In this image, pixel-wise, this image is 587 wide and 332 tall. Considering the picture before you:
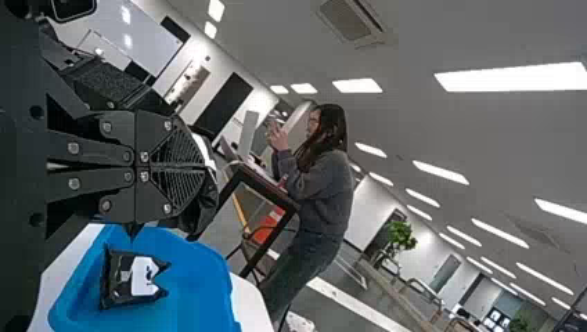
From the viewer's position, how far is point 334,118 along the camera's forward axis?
1603 millimetres

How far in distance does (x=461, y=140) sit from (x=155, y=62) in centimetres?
584.8

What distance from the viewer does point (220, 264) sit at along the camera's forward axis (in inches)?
24.27

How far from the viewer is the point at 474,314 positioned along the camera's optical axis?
6.393m

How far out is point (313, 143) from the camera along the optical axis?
5.220 feet

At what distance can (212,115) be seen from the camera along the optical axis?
7.095 meters

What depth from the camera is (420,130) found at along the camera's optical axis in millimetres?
4279

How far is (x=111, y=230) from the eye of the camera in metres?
0.465

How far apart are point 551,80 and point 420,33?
3.518ft

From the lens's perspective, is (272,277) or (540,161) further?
(540,161)

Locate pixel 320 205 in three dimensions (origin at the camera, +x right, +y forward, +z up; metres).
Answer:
(0.115, 1.513, -0.204)

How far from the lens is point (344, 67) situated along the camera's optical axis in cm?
414.9

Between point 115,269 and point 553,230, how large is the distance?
18.000 ft

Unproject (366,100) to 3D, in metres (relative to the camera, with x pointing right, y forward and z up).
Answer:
(1.054, 4.621, 0.995)

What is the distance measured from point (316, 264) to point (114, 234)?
1178 mm

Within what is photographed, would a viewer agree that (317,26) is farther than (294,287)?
Yes

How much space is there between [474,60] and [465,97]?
58.7cm

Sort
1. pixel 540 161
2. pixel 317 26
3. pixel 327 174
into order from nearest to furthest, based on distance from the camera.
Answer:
pixel 327 174
pixel 540 161
pixel 317 26

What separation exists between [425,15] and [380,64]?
1.079 metres

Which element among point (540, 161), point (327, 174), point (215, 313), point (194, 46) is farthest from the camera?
point (194, 46)

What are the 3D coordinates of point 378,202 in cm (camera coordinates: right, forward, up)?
(207.1, 768.9, -96.9)

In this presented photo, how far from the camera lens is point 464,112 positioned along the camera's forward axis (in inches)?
128.12

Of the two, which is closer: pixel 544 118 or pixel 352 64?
pixel 544 118
